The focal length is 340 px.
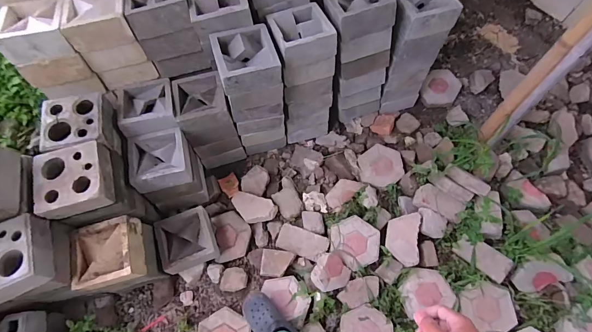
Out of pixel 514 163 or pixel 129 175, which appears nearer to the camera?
pixel 129 175

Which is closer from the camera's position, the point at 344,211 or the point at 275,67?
the point at 275,67

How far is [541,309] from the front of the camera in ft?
4.362

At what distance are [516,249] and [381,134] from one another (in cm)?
73.1

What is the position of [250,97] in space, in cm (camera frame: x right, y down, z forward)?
(-16.4, -25.0, 121.8)

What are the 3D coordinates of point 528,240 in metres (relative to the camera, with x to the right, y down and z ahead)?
(0.918, 0.293, 1.339)

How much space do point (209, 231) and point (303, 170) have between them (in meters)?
0.517

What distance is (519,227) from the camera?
1390mm

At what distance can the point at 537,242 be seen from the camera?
135.4 cm

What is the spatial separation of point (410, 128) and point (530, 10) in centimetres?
106.1

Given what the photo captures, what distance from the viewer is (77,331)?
122.4 centimetres

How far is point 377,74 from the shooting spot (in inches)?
55.36

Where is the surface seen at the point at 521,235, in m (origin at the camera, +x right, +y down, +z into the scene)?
(0.898, 0.276, 1.350)

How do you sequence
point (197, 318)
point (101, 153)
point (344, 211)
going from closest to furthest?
point (101, 153) < point (197, 318) < point (344, 211)

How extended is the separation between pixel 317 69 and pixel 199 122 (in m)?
0.487

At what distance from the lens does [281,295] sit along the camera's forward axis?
4.312 feet

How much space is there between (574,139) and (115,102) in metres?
2.006

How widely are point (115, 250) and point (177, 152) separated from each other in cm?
39.2

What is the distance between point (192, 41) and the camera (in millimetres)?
1171

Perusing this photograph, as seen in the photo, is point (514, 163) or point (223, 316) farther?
point (514, 163)

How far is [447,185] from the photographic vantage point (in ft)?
4.840

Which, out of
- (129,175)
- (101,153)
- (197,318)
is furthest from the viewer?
(197,318)

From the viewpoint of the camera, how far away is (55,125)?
3.696 feet
